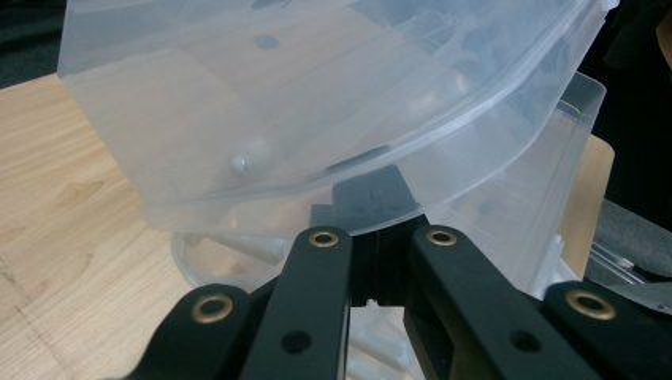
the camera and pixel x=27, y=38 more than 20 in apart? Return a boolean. true
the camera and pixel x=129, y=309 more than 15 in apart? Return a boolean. false
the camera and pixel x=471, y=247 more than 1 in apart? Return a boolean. true
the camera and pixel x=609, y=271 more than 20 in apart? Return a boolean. true
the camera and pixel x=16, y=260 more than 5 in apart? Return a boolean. true
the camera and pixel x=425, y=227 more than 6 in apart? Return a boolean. false
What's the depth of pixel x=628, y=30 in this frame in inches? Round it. 12 in
